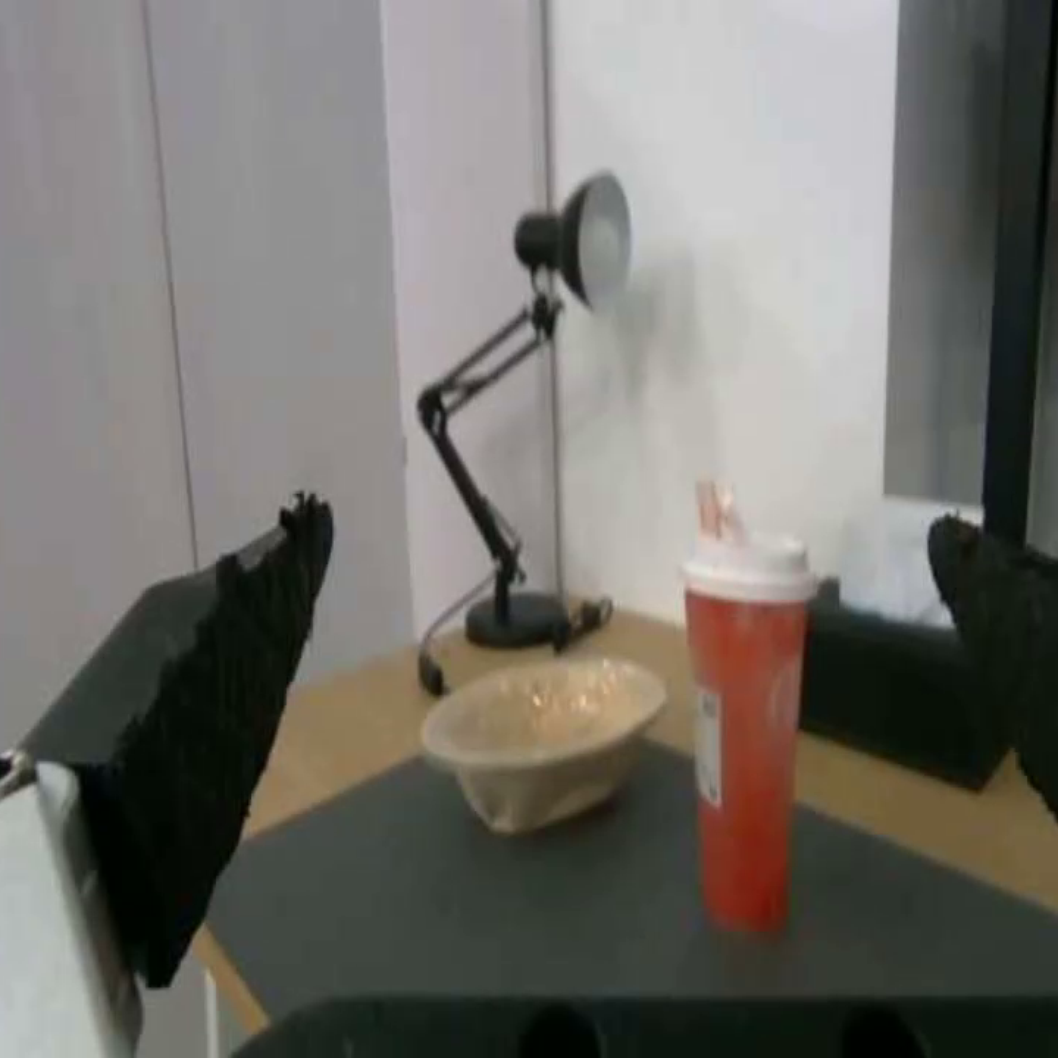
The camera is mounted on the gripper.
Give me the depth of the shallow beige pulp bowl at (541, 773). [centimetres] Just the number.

53.3

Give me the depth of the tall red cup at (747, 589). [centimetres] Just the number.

41.7

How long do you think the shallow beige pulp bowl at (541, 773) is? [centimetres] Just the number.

18.5

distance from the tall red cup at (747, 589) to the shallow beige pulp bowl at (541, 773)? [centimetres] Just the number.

20.4

